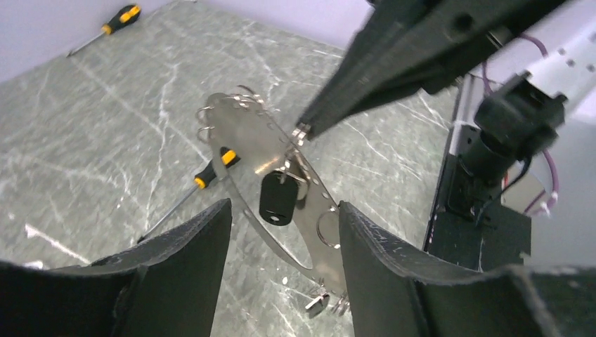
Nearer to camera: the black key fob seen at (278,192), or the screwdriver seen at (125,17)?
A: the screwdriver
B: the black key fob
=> B
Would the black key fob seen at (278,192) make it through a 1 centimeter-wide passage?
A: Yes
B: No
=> B
